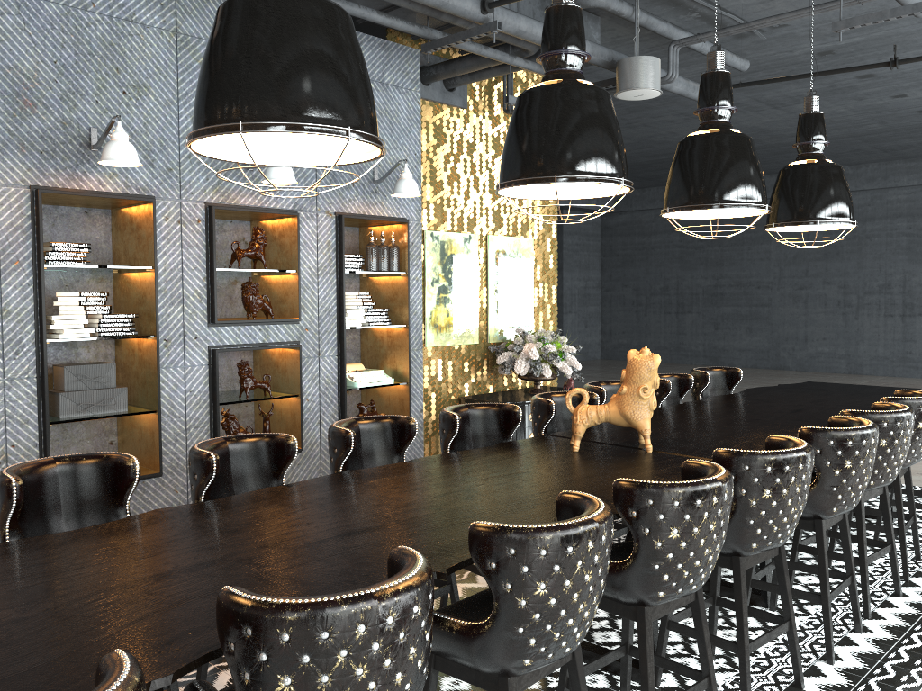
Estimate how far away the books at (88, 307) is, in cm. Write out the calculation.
Edges: (57, 307), (110, 306)
True span ≈ 33.5 cm
Span in pixels = sqrt((110 - 57)^2 + (307 - 306)^2) = 53 px
Focal length ≈ 800 px
Distance from the camera = focal length * true span / span in pixels = 800 * 33.5 / 53 = 505.7 cm
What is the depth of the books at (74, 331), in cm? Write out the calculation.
Edges: (48, 332), (95, 332)
True span ≈ 28.9 cm
Span in pixels = 95 - 48 = 47 px
Distance from the camera = focal length * true span / span in pixels = 800 * 28.9 / 47 = 491.9 cm
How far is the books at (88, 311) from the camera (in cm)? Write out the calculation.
Edges: (59, 312), (110, 310)
True span ≈ 32.1 cm
Span in pixels = sqrt((110 - 59)^2 + (312 - 310)^2) = 51 px
Distance from the camera = focal length * true span / span in pixels = 800 * 32.1 / 51 = 503.5 cm
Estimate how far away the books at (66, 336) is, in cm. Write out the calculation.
Edges: (47, 337), (90, 336)
True span ≈ 26.6 cm
Span in pixels = sqrt((90 - 47)^2 + (337 - 336)^2) = 43 px
Distance from the camera = focal length * true span / span in pixels = 800 * 26.6 / 43 = 494.9 cm
